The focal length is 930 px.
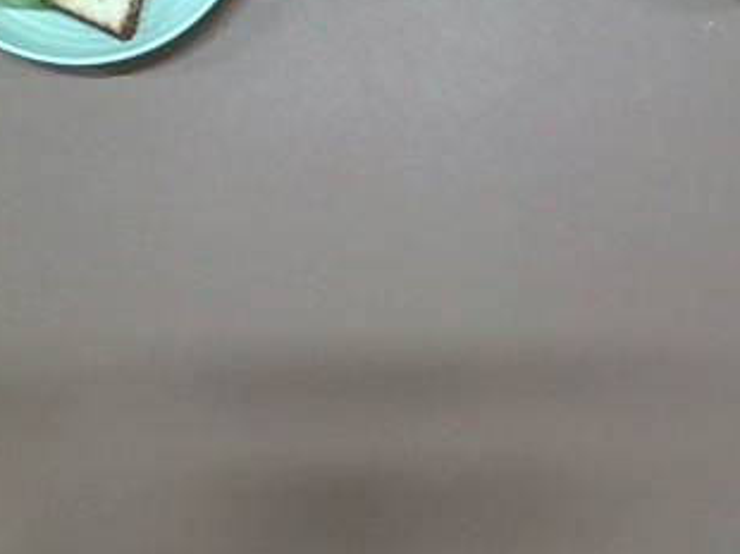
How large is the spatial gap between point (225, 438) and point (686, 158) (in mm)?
309

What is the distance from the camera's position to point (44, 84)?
20.70 inches

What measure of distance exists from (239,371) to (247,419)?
0.029 meters

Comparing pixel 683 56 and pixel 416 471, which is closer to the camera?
pixel 683 56

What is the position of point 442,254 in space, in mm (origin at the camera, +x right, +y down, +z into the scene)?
(42, -13, 526)

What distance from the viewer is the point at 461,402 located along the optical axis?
0.535 meters

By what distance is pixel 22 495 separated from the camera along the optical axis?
1.815 feet

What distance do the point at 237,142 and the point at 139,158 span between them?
5.6 cm

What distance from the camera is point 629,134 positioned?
51.4 cm

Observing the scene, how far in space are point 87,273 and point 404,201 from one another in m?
0.186

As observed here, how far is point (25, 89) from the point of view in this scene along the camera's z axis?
1.728 feet

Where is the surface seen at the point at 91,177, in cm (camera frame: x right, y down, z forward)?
(-15.6, -5.5, 52.9)

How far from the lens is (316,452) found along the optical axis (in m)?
0.542

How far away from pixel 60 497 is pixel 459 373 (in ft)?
0.812

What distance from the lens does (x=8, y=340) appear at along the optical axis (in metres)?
0.542

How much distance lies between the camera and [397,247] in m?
0.526

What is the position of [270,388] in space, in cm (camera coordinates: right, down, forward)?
(-5.7, 6.5, 53.8)

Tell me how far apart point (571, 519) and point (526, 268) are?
0.152 m

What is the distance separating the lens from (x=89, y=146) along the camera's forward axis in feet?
1.731

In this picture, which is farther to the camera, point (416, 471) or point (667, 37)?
point (416, 471)
